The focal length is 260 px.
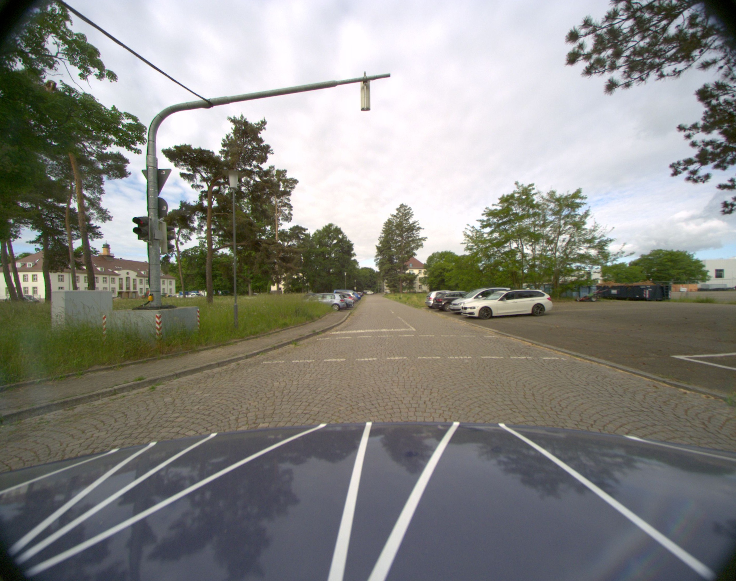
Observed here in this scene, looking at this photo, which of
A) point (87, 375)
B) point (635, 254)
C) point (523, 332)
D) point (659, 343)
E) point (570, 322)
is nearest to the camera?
point (87, 375)

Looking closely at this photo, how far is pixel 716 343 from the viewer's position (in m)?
7.14

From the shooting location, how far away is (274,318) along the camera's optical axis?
35.6 ft

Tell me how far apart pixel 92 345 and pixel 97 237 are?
177ft

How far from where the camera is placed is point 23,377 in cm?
455

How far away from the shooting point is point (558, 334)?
916 cm

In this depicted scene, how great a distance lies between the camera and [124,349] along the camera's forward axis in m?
5.75

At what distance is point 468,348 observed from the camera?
7.47 metres

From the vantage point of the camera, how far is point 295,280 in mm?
77970

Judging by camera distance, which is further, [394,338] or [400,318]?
[400,318]

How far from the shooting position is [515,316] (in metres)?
13.2

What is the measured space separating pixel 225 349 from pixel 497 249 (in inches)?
831

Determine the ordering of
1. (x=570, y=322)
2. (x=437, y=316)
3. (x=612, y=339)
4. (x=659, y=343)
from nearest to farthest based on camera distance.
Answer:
(x=659, y=343), (x=612, y=339), (x=570, y=322), (x=437, y=316)

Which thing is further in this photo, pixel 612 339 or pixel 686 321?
pixel 686 321

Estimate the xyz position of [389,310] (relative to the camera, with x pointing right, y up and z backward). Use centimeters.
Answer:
(164, -145, -2165)

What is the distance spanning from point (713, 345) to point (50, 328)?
1599cm

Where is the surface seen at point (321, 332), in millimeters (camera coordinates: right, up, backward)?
(-1952, -1581, -10471)

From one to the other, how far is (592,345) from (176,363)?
11.1 metres

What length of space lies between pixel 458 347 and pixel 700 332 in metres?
8.27

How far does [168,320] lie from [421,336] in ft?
24.8

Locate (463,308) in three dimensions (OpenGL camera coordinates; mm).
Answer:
(5115, -832, -13992)

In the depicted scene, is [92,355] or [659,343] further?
[659,343]

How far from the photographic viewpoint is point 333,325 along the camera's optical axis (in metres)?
12.6
